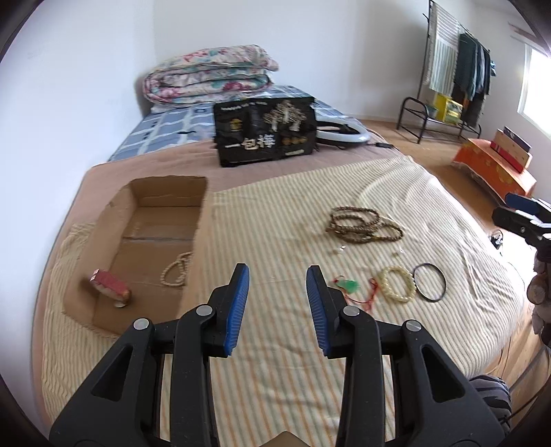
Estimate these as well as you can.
Input: Give a pixel on an open cardboard box, and its distance along the optical axis in inches.
Output: (162, 220), 12.7 in
Input: What depth does the camera see pixel (222, 103) at?
Output: Depth: 15.0 in.
Input: What is the true 3D distance from pixel (414, 242) to pixel (447, 189)?
Output: Best guess: 45.4 in.
Input: Where in the image can you see the black printed bag?
Output: (265, 132)
Input: distance from camera to the folded floral quilt?
Output: Close to 35.4 in.
